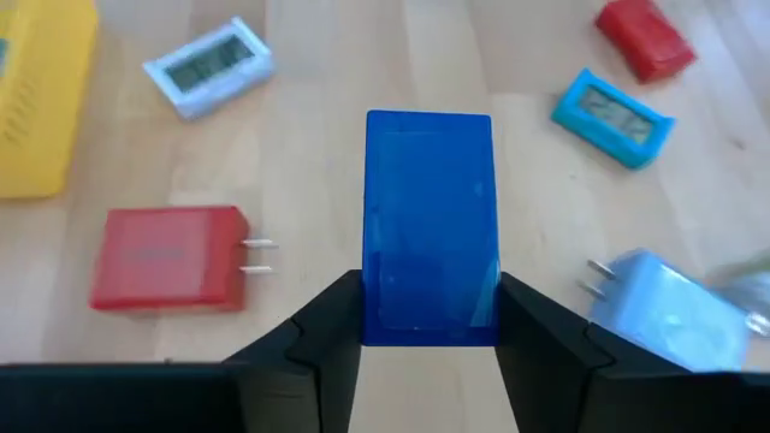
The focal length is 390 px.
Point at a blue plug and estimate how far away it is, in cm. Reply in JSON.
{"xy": [668, 306], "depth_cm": 17.6}
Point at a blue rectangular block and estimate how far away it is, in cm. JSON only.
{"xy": [430, 217], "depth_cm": 9.9}
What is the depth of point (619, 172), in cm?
23.3
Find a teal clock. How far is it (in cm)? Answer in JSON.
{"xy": [612, 116], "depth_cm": 23.1}
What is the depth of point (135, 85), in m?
0.229
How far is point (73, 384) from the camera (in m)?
0.035
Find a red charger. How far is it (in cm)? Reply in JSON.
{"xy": [170, 255], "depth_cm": 16.8}
